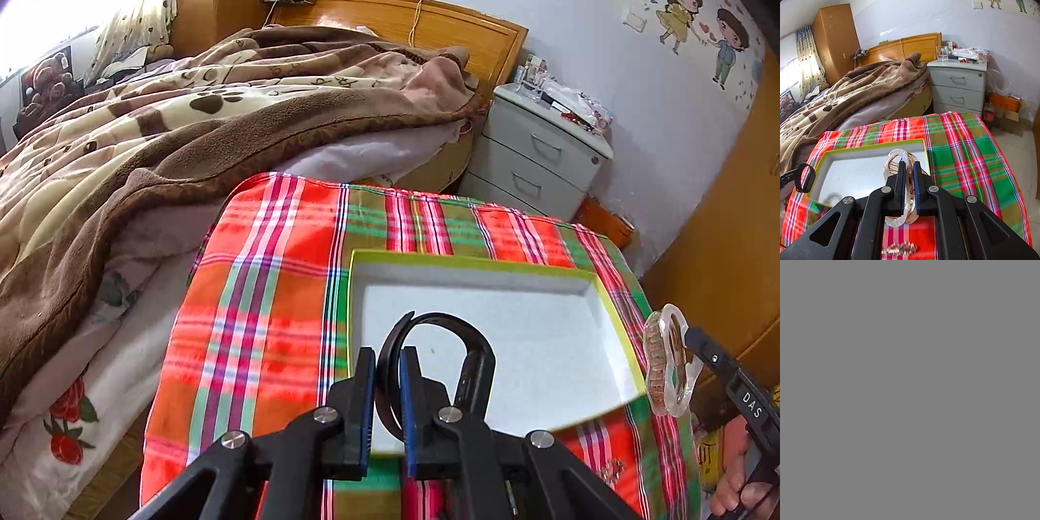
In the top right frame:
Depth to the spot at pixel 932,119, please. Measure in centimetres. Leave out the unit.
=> 36.0
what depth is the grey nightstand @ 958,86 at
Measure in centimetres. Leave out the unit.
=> 73.8
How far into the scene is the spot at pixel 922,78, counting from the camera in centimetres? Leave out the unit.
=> 84.0
